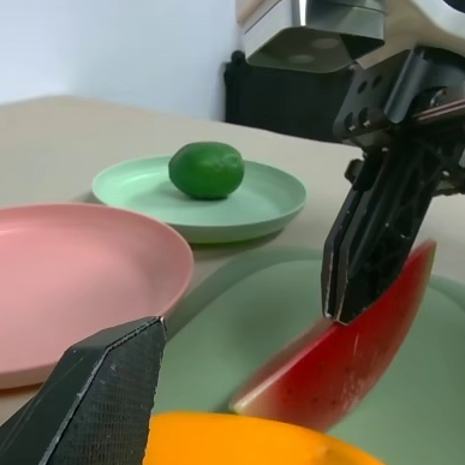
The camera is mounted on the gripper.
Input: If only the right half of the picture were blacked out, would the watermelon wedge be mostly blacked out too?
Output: yes
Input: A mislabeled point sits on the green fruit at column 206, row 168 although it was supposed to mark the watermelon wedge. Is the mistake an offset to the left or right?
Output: left
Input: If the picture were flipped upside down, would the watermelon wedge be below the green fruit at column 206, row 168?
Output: no
